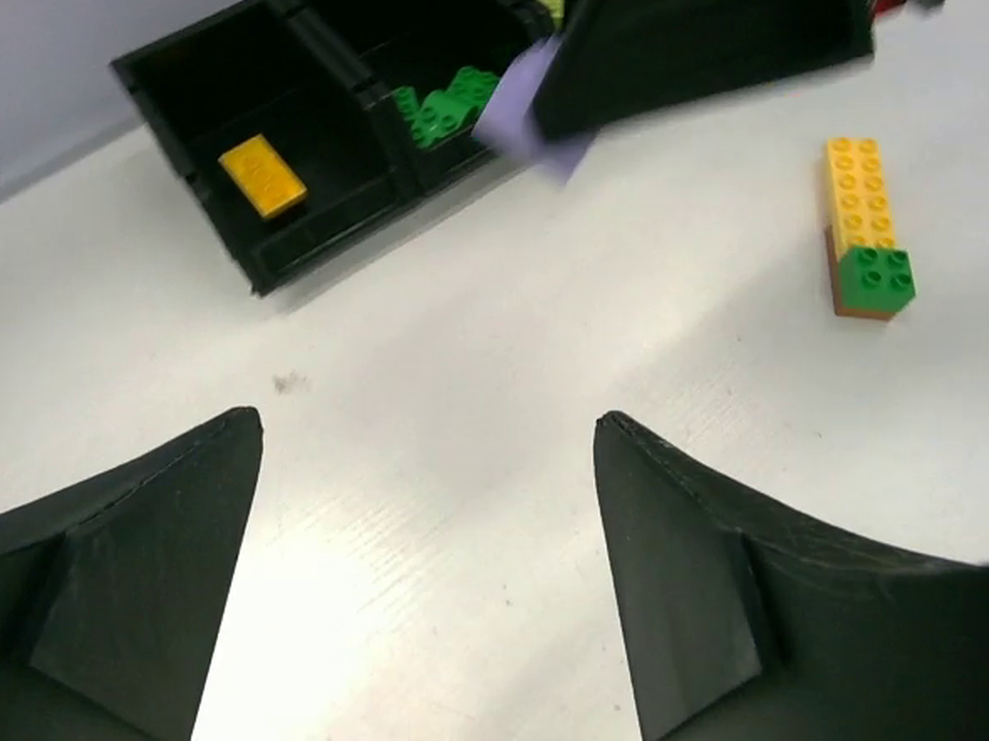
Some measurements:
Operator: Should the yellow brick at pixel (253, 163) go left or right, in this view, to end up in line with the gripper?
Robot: right
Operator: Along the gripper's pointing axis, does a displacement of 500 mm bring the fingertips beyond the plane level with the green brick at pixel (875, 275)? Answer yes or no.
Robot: yes
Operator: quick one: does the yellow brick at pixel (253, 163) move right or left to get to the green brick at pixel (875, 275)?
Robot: right
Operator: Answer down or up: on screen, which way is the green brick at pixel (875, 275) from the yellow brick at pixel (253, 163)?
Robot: down
